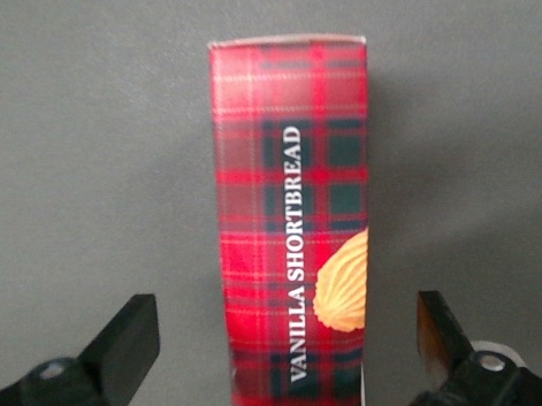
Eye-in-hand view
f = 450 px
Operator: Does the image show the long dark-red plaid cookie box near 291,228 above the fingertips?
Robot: Yes
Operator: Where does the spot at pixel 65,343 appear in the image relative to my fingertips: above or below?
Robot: Below
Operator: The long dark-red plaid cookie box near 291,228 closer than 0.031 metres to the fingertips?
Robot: No
